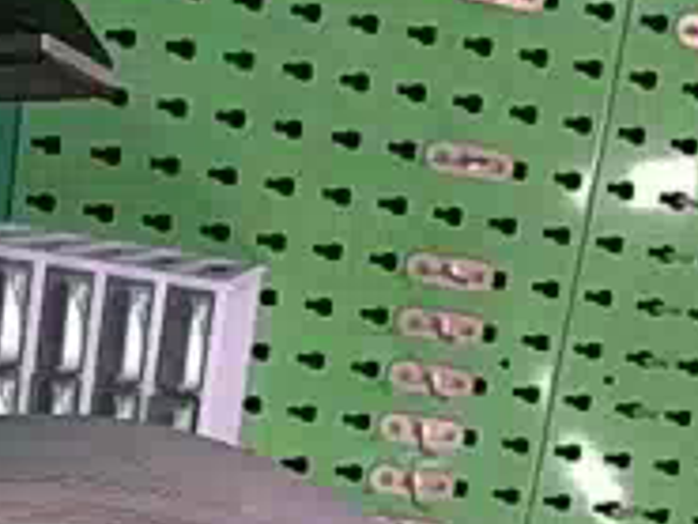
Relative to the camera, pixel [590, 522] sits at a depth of 73.5 cm.
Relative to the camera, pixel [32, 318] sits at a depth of 58.5 cm.
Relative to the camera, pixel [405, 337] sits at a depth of 73.0 cm.
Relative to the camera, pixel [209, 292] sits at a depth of 58.6 cm.
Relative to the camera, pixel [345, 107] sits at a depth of 71.6 cm.
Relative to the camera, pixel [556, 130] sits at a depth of 70.5 cm.
